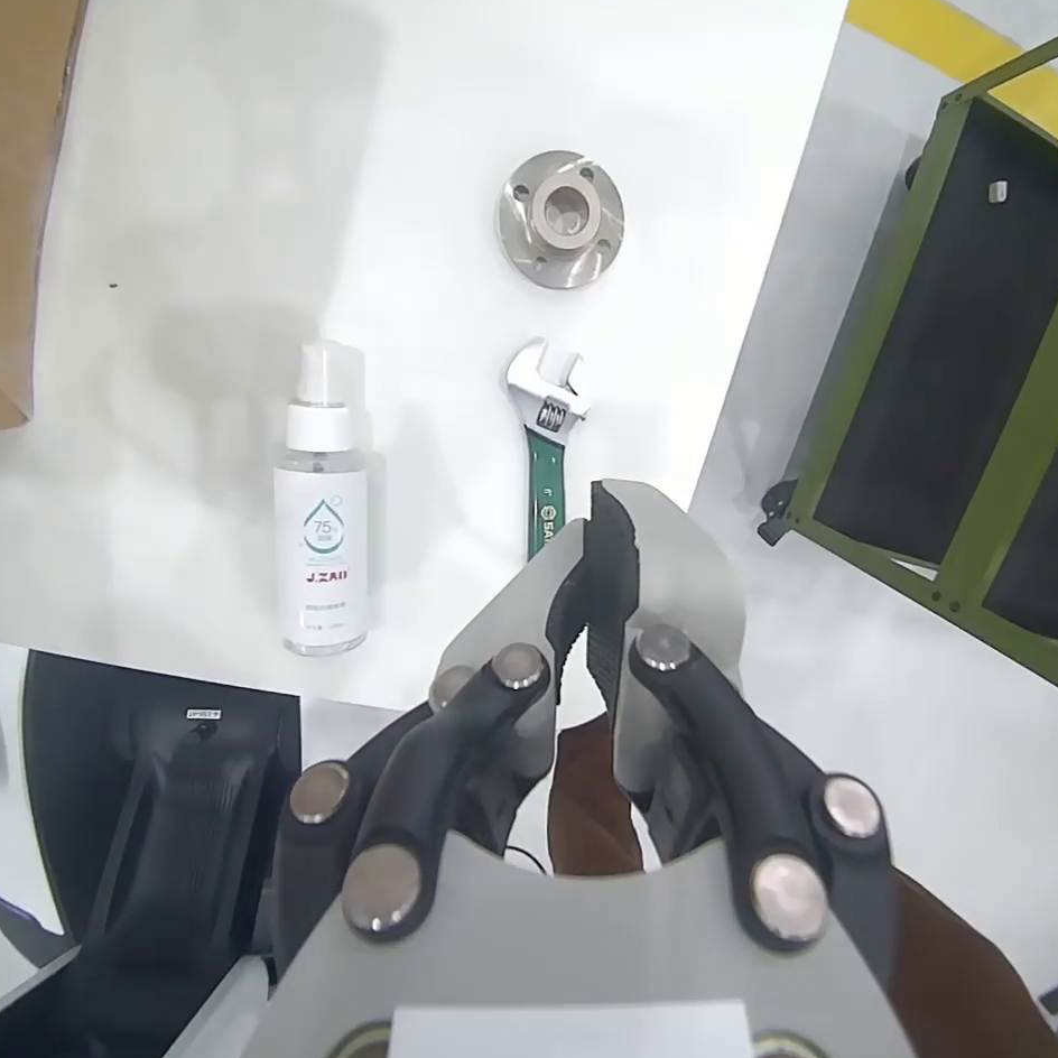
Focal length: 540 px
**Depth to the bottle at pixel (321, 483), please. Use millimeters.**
Somewhere near 233mm.

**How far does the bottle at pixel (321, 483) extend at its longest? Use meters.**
Looks like 0.143m.

